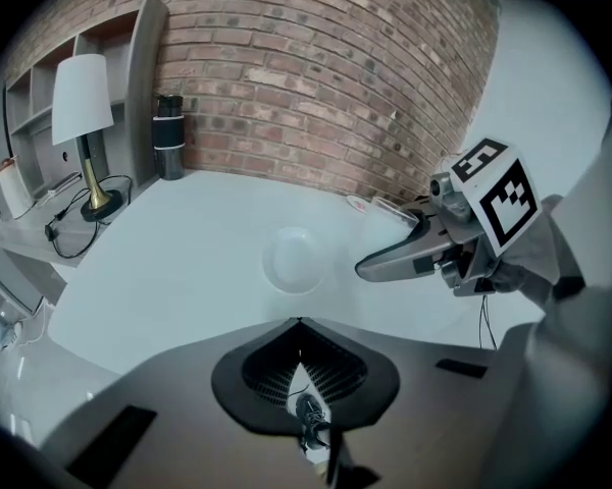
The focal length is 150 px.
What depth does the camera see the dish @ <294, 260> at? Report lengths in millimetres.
Roughly 281 mm.
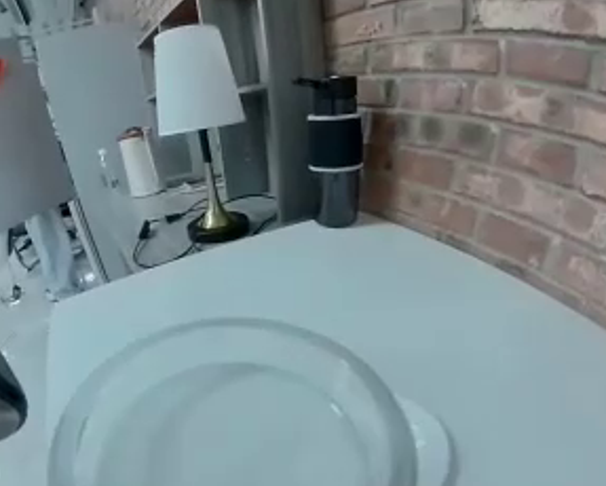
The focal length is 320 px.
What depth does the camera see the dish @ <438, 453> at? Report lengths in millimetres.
Roughly 187 mm.
